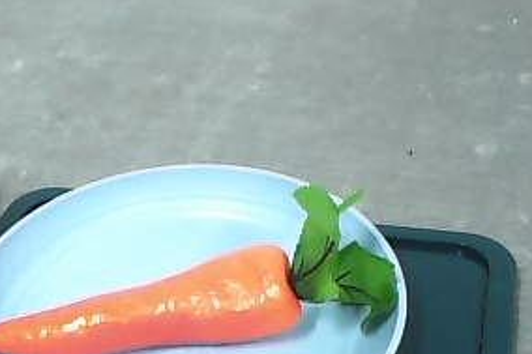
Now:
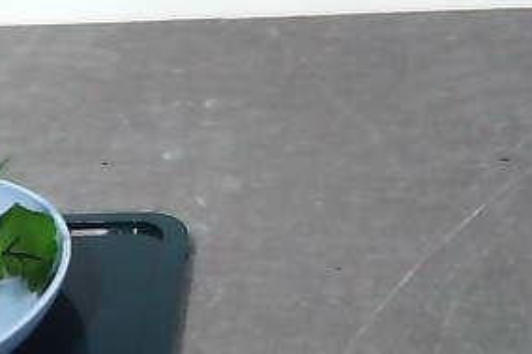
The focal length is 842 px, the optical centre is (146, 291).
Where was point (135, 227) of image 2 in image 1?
[457, 250]
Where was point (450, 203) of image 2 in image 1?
out of view
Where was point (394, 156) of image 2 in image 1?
out of view
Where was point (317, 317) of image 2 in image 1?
out of view
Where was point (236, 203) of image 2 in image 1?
out of view
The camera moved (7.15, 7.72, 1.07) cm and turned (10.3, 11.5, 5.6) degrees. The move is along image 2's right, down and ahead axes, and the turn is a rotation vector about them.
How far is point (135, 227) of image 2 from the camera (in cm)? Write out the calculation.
In image 1: (457, 250)
Lens distortion: small
Corrected for the turn = (457, 250) rotated by (-10.3, -11.5, -5.6) degrees = (279, 380)
Parallax in y = 380 − 227 = 153 px
Pixels from centre = 380 − 291 = 89 px
Depth = (focal length × move down − pixels from centre × move ahead) / parallax = (842 × 7.72 − 89 × 1.07) / 153 = (6500.24 − 95.23) / 153 = 6405.01 / 153 = 41.9 cm
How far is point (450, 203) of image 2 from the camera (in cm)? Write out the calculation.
In image 1: out of view, so can't triangulate
Depth by eye ≈ 42.5 cm
